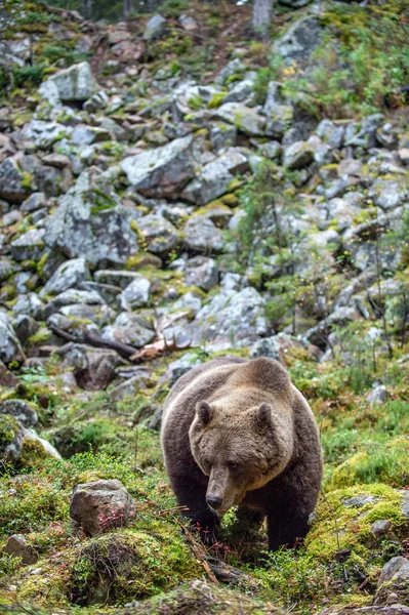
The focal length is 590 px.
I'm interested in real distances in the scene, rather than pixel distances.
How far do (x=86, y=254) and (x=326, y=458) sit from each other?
11669 mm

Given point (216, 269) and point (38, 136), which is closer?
point (216, 269)

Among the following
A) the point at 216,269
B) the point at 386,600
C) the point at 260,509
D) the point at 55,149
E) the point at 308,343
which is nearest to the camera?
the point at 386,600

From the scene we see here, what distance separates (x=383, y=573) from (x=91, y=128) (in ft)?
71.7

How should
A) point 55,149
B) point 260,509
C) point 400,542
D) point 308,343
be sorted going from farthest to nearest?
point 55,149, point 308,343, point 260,509, point 400,542

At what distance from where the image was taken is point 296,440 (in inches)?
200

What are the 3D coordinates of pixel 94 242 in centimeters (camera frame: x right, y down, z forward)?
(-327, -194, 1769)

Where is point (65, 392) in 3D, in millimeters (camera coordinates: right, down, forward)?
(-2732, 1657, 11641)

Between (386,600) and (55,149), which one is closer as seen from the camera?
(386,600)

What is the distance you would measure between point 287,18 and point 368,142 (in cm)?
1288

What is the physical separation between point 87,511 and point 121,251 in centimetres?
1394

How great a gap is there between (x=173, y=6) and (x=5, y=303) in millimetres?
21041

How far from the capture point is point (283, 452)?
15.2ft

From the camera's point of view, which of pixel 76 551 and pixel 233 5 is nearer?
pixel 76 551

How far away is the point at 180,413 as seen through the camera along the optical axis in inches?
215

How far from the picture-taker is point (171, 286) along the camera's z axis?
1648cm

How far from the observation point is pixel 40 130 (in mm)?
23969

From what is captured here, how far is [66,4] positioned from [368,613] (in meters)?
34.2

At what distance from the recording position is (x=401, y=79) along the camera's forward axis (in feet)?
63.4

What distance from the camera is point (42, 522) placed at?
4.78 meters

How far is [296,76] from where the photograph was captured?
74.9 feet

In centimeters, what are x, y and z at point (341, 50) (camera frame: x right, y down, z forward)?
(527, -986, 2281)

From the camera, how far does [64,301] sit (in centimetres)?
1578
